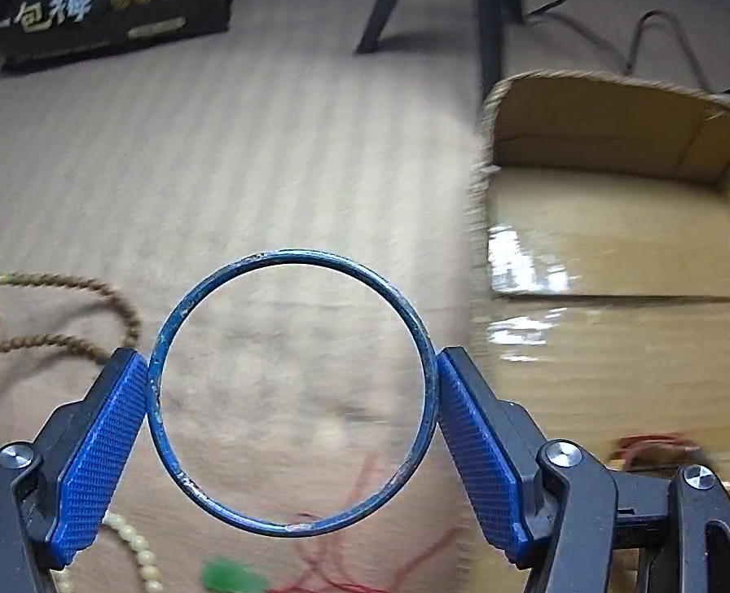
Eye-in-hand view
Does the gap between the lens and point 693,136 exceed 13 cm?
Yes
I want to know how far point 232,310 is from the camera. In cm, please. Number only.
24.2
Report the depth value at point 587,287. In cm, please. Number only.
22.7
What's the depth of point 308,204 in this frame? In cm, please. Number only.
26.6
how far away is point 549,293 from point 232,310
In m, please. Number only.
0.154
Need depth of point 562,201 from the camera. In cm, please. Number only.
24.7
